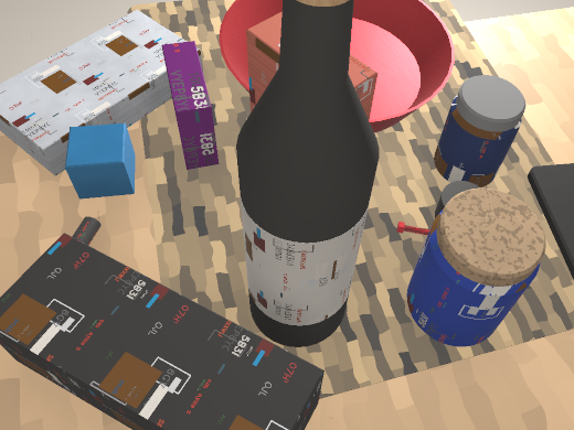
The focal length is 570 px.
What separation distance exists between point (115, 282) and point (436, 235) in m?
0.214

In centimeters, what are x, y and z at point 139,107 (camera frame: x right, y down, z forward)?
(-13.8, -10.2, 55.3)

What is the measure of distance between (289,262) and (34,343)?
164 millimetres

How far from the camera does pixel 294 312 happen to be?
1.265ft

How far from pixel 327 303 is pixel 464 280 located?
0.092 meters

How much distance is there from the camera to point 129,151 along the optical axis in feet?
1.674

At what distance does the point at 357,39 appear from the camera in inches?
25.04

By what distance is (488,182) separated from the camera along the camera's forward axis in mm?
514

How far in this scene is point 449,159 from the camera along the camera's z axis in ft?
1.642

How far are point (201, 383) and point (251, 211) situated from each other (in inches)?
4.45

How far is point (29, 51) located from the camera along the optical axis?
1585 mm

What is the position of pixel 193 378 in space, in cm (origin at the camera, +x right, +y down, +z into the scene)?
(-5.5, 9.8, 35.2)

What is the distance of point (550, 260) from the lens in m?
0.479

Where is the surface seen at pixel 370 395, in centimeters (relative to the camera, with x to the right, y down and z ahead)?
(6.1, 13.1, 41.6)

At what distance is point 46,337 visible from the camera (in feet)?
1.204

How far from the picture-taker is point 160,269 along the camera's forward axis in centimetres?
47.2
